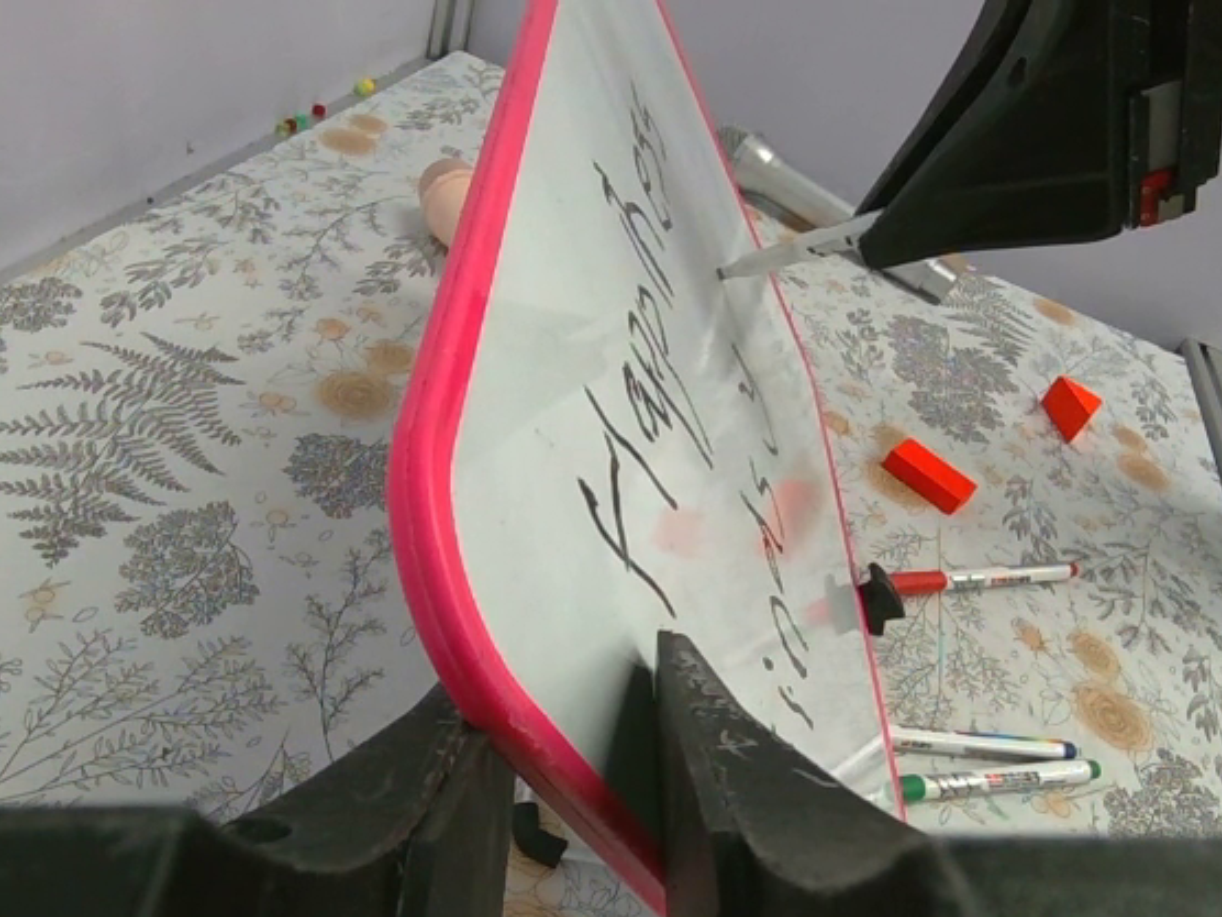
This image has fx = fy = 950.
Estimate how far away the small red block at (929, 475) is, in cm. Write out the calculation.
Actual size ≈ 5.0 cm
Opposite edges: (893, 449), (964, 501)
Apparent size = √((964 - 893)² + (501 - 449)²) = 88 px
Depth = focal length × actual size / apparent size = 950 × 5.0 / 88 = 54.0 cm
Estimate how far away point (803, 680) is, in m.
0.266
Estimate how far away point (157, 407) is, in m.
0.437
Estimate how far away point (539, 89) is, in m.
0.190
